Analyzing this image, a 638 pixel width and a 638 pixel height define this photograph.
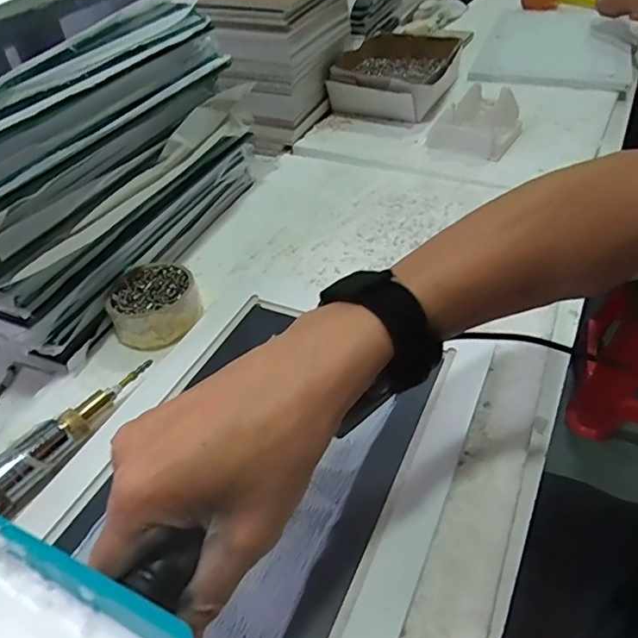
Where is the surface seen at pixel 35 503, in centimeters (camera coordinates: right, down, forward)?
(-21.2, 13.8, 38.7)

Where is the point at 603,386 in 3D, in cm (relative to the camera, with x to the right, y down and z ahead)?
(75.9, 18.1, 141.6)

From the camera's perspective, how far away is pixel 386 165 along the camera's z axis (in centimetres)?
74.2

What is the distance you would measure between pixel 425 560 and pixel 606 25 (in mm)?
1360

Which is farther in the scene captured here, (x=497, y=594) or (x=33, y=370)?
(x=33, y=370)

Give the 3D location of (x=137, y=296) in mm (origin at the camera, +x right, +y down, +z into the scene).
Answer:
(-178, -22, 509)

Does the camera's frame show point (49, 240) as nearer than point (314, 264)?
Yes

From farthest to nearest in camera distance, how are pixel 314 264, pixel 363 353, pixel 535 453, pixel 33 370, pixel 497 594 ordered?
pixel 314 264, pixel 33 370, pixel 535 453, pixel 497 594, pixel 363 353

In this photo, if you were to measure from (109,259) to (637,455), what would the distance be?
1440mm

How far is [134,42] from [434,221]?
36.5cm

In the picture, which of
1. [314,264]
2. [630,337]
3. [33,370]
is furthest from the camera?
[630,337]

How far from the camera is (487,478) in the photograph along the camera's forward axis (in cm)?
36.6

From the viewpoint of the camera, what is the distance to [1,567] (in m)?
0.180

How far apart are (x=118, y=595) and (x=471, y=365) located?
0.337 meters

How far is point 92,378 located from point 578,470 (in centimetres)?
130.2

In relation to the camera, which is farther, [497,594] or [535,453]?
[535,453]

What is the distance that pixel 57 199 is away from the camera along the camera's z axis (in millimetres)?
440

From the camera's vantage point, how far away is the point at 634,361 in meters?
1.378

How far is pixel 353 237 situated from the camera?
0.600m

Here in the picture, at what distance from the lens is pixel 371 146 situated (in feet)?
2.564

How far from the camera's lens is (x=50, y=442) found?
384 mm

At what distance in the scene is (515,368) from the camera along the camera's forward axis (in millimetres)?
437

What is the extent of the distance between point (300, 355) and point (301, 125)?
66.3 centimetres
